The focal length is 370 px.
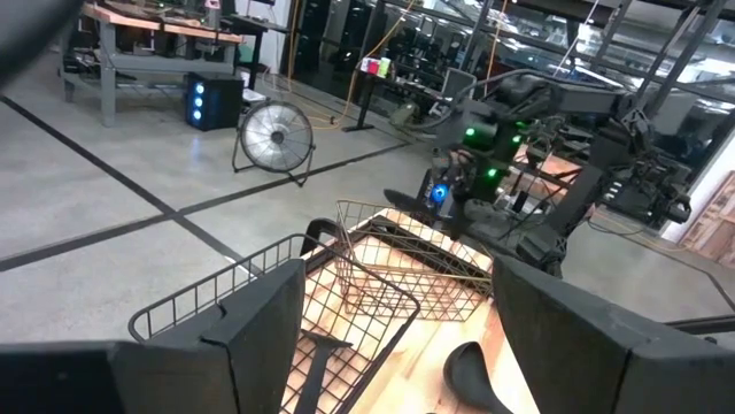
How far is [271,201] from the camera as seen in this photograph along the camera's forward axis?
2.679 meters

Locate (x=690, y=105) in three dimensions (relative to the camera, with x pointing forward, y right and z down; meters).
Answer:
(4.179, 3.652, -1.199)

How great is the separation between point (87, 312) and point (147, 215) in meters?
0.772

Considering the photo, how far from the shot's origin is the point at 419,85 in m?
4.536

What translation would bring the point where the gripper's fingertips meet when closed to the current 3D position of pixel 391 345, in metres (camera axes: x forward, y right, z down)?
(0.417, 0.020, 0.172)

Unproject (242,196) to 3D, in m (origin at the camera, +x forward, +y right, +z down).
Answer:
(2.624, -0.897, -0.103)

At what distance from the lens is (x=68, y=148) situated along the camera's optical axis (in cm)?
249.4

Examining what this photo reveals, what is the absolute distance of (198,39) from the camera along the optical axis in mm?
3428

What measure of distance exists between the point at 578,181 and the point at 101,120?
11.715 feet

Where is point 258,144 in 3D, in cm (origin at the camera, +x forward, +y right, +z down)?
(290.9, -86.9, -52.0)

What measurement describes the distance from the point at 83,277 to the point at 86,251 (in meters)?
0.196

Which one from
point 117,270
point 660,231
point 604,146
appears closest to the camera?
point 604,146

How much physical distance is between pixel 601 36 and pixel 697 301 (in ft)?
9.801

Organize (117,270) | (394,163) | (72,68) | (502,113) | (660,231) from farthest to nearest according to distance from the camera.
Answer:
(660,231) > (394,163) > (72,68) > (117,270) > (502,113)

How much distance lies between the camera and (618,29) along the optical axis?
4166 mm

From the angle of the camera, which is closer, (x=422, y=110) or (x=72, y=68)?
(x=72, y=68)

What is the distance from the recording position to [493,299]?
80.0 centimetres

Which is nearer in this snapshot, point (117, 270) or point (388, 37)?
point (117, 270)

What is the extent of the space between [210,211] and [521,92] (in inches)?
86.54

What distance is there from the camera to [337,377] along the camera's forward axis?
1.675 ft

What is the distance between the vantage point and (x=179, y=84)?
365.2 centimetres

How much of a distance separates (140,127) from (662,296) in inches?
184.66

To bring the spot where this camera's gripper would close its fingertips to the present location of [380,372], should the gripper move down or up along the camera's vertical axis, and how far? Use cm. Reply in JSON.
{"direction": "down", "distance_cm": 21.7}

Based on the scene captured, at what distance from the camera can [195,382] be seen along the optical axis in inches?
1.98

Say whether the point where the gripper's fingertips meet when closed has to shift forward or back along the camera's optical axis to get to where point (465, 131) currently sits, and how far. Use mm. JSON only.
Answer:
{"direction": "forward", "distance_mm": 416}

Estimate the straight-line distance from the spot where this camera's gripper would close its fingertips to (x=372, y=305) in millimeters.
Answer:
580

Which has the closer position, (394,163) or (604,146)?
(604,146)
